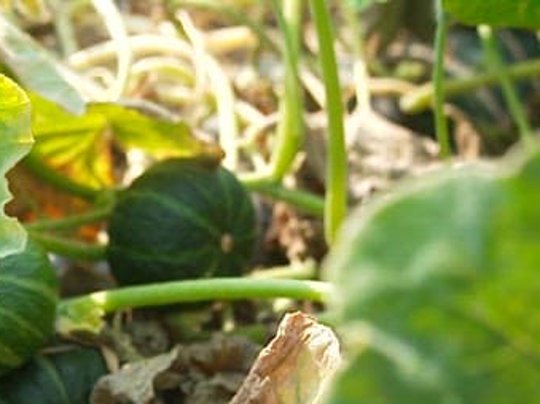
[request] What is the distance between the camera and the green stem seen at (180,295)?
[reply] 150 centimeters
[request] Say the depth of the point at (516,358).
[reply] 99 centimeters
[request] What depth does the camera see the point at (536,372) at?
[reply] 100 centimeters
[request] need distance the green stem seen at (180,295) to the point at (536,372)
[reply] 52 centimeters
